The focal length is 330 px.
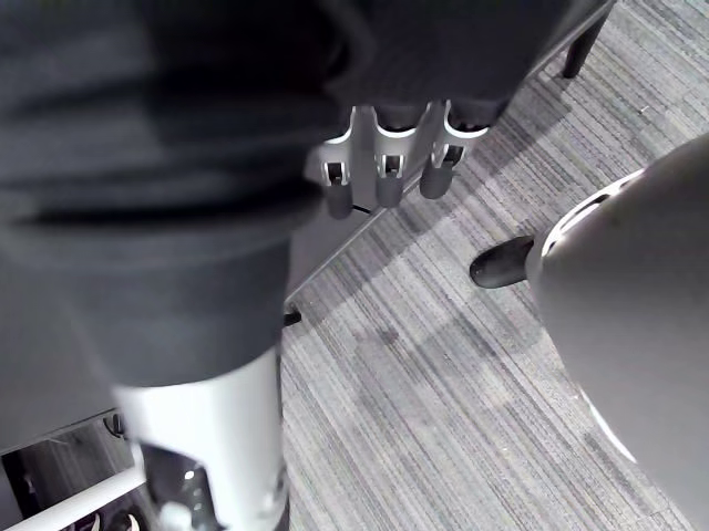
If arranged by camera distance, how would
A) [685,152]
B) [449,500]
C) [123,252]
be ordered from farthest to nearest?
1. [449,500]
2. [685,152]
3. [123,252]

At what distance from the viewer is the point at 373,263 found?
2.315 ft

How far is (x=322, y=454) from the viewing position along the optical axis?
76.8cm

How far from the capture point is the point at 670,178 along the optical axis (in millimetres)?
154

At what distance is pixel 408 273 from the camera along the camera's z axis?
0.68 m

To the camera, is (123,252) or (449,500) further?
(449,500)

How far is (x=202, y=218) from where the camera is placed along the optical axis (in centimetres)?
5.1

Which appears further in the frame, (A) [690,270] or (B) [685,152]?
(B) [685,152]

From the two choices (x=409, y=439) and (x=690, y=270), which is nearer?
(x=690, y=270)

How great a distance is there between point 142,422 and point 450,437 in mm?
695

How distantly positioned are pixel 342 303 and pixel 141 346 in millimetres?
680

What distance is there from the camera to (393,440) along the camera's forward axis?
69.9 cm

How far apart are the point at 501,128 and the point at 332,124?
654 mm

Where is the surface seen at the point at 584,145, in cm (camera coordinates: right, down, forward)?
(39.5, -21.9, 55.1)

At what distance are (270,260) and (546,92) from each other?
2.290 ft

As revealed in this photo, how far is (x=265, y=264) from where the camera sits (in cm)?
6.6

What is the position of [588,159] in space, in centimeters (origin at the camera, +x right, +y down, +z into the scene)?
(40.0, -19.4, 54.8)

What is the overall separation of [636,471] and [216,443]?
0.74 meters

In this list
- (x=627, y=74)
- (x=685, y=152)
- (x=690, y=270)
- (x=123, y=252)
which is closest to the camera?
(x=123, y=252)

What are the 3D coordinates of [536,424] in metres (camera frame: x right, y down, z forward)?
(0.340, 0.258, 0.594)

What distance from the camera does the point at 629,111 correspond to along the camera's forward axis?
20.91 inches

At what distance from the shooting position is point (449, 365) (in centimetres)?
65.2

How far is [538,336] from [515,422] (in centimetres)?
16.2
